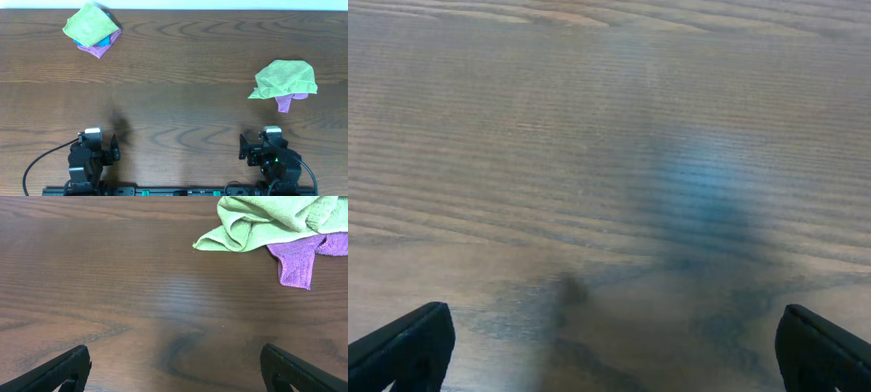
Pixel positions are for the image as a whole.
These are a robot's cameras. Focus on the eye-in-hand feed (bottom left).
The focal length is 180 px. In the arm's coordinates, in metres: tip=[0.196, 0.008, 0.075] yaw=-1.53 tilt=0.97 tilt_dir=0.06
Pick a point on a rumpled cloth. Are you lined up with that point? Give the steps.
Rumpled cloth: at (269, 218)
Where the gripper would land if it went straight down: (174, 376)
Gap right in the picture ≈ 0.126 m
Gap up in the picture ≈ 0.188 m
Picture right, in the arm's axes = (cos(yaw), sin(yaw)) = (cos(-1.53), sin(-1.53)) = (0.041, -0.999)
Picture up, in the arm's axes = (-sin(yaw), cos(yaw)) = (0.999, 0.041)
Move = gap right · picture right + gap up · picture up = 0.126 · (0.041, -0.999) + 0.188 · (0.999, 0.041) = (0.193, -0.118) m
New position = tip + move = (0.196, 0.008) + (0.193, -0.118) = (0.389, -0.110) m
Distance to move = √(0.193² + (-0.118)²) = 0.226 m
Lined up (within 0.02 m)? 0.226 ≥ 0.02, so no
